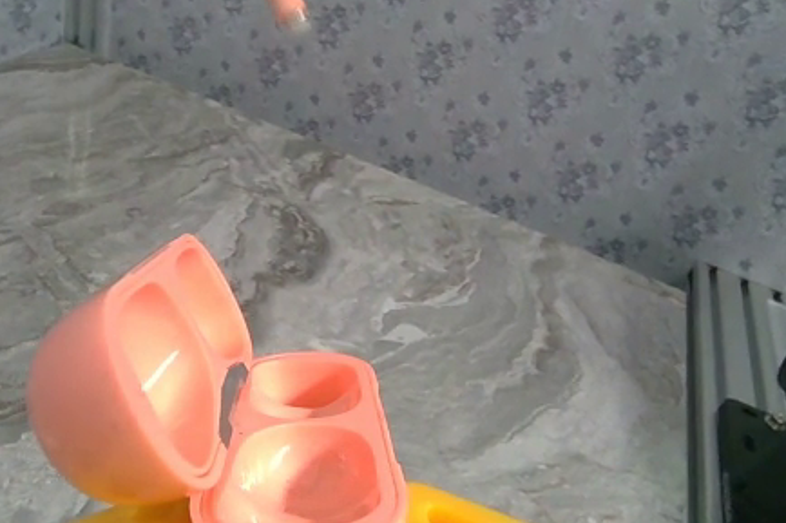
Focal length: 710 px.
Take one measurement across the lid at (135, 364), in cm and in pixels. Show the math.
Physical span ≈ 2.1 cm
Edge pixels: (90, 300), (215, 479)
Apparent span = √((215 − 90)² + (479 − 300)²) = 218 px
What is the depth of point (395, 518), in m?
0.07
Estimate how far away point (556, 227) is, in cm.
74.0
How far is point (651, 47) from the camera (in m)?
0.63
